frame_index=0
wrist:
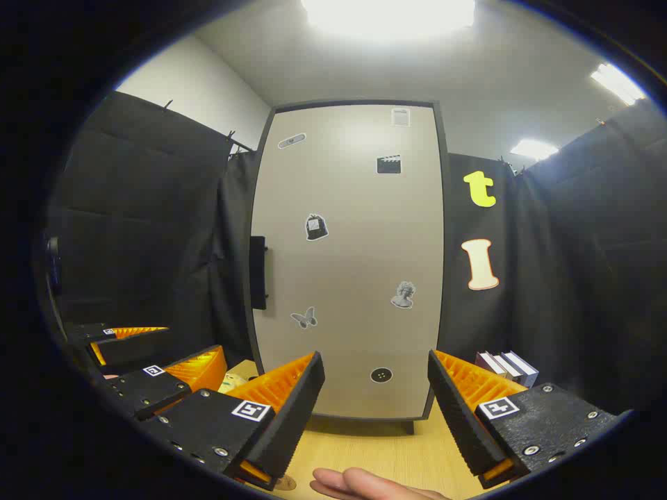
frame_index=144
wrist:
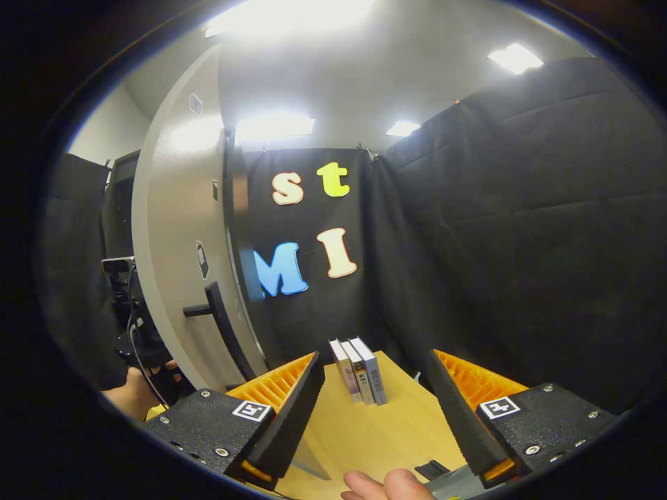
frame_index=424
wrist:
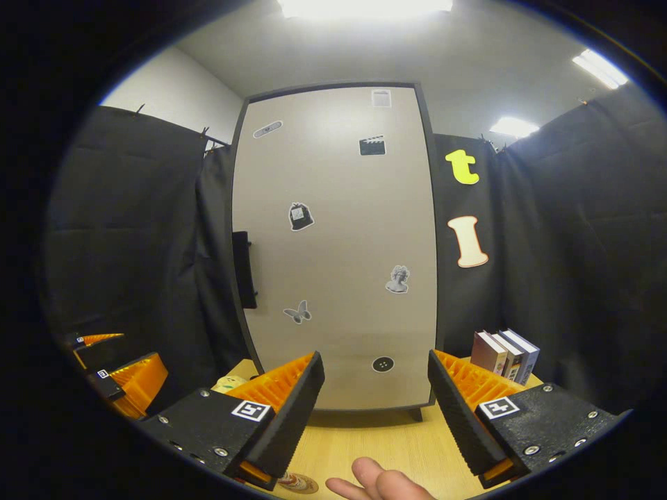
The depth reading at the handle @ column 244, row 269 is 37.4 cm.
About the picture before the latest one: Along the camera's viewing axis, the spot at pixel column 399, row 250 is 122.9 cm out.
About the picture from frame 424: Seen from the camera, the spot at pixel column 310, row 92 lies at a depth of 34.6 cm.
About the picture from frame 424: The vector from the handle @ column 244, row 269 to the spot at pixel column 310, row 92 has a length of 41.1 cm.
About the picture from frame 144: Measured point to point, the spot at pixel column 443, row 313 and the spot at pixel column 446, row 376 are 99.4 cm apart.
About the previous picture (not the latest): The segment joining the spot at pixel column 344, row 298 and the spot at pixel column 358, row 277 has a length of 16.8 cm.
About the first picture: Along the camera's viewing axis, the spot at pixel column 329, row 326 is 30.3 cm out.
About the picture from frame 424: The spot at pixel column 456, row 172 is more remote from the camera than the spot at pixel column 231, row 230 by 78.5 cm.
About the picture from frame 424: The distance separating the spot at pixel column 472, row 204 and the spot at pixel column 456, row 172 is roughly 26.7 cm.
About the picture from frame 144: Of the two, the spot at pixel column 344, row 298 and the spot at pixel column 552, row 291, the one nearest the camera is the spot at pixel column 552, row 291.
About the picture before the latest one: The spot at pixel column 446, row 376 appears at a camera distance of 9.3 cm.
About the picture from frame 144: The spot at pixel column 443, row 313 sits 93.2 cm from the camera.
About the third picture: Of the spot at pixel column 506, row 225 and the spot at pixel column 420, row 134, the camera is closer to the spot at pixel column 420, row 134.
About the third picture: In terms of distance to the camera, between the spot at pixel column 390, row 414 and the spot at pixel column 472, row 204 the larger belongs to the spot at pixel column 472, row 204.
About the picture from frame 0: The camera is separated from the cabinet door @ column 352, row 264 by 30.0 cm.
